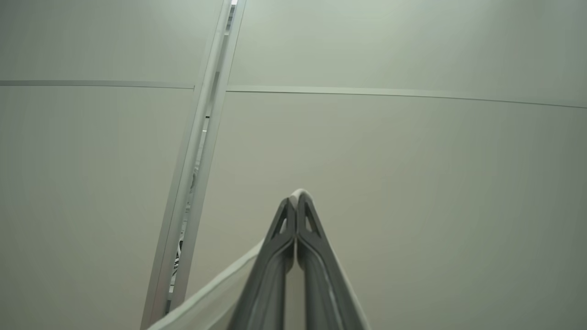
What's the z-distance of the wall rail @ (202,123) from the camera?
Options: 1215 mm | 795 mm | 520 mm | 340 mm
520 mm
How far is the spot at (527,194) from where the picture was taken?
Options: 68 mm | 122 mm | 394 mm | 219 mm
394 mm
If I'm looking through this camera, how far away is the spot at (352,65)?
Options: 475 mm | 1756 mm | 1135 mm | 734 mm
475 mm
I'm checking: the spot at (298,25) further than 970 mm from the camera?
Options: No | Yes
No
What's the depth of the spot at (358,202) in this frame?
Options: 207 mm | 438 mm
438 mm
